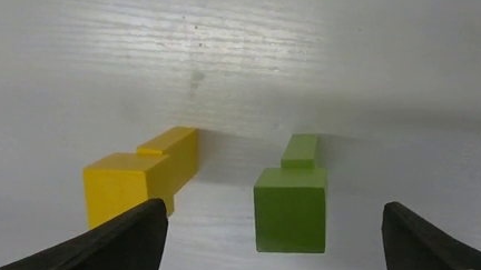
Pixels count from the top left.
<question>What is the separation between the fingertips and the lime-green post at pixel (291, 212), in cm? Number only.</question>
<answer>0.7</answer>
